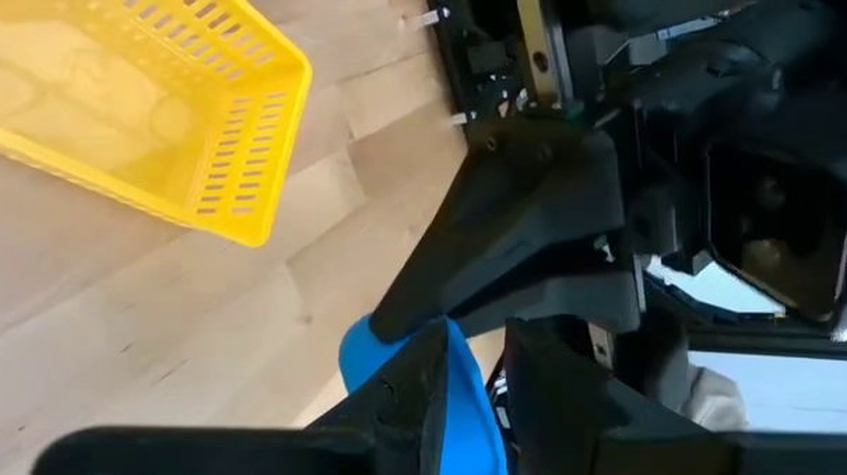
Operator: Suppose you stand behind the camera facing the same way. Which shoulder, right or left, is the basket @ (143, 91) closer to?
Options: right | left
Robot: left
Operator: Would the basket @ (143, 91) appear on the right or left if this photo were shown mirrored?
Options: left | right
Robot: right
